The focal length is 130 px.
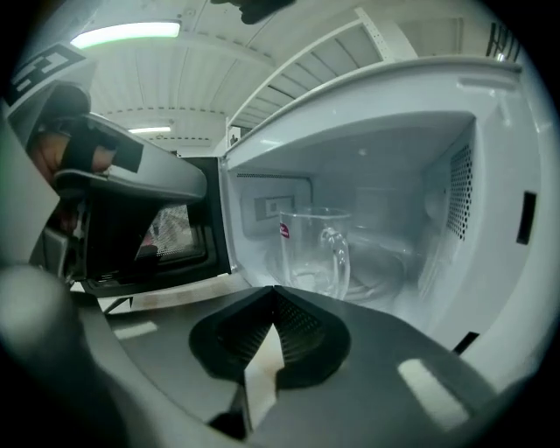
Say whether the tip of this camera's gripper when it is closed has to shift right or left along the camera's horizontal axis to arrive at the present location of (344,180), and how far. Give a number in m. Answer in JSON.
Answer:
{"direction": "right", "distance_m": 0.174}

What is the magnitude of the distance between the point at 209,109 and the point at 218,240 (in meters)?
3.57

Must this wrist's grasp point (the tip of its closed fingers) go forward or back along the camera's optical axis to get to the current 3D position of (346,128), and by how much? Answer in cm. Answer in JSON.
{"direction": "back", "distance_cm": 3.9}

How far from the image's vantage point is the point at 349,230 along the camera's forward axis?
33.1 cm

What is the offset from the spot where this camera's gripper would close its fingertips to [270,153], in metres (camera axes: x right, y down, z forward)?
(-0.002, -0.126, 0.026)

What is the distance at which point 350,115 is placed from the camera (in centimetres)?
6.0

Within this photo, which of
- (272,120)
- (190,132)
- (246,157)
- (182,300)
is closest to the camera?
(272,120)

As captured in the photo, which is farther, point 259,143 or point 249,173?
point 249,173

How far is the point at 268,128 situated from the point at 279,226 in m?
0.26

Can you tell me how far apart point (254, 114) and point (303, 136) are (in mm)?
1819

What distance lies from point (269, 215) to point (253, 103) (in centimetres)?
152.4

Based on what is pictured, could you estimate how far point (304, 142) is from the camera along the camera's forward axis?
9.7cm

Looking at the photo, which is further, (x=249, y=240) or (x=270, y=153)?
(x=249, y=240)

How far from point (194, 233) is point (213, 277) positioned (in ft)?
0.33

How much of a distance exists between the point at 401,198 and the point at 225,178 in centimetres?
35.7

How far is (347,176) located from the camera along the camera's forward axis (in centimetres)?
29.8

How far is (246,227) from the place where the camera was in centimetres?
27.2

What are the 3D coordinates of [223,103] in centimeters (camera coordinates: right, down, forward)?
(-119.0, -251.9, 214.7)

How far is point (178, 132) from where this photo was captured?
2708 millimetres

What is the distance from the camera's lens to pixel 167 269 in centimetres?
19.4

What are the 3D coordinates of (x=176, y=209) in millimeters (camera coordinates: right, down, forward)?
(-180, -21, 197)

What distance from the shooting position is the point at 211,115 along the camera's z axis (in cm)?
241.6

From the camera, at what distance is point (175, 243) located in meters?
0.20

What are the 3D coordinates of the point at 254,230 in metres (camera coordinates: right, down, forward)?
(-0.056, 0.021, 0.294)

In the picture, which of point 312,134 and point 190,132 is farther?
point 190,132

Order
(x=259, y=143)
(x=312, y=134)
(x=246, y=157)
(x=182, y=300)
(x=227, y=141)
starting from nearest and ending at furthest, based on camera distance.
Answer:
1. (x=312, y=134)
2. (x=259, y=143)
3. (x=246, y=157)
4. (x=182, y=300)
5. (x=227, y=141)

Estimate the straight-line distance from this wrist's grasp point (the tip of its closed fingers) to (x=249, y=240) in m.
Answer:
0.17
